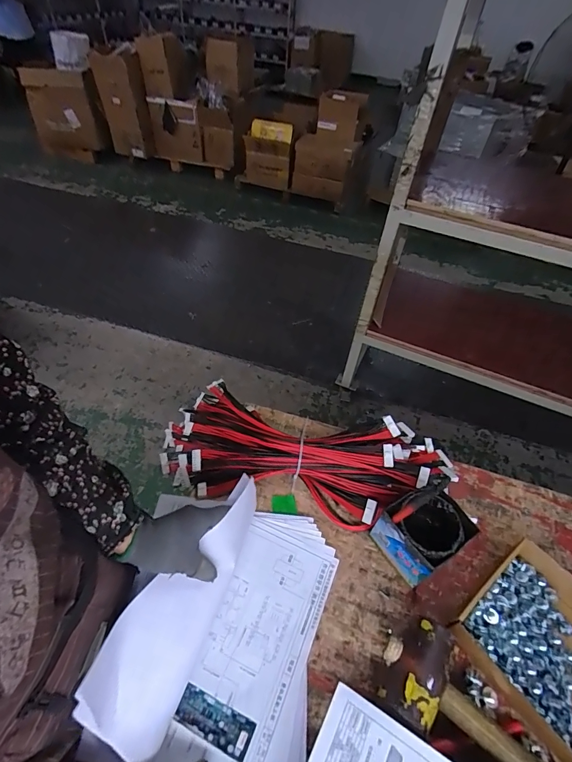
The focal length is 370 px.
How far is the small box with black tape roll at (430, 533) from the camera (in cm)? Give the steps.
Edge pixels: (387, 559), (456, 503)
True size: about 12.9 cm
Size in pixels = sqrt((456 - 387)^2 + (559 - 503)^2) = 89 px
Depth = focal length * true size / size in pixels = 370 * 12.9 / 89 = 53.6 cm
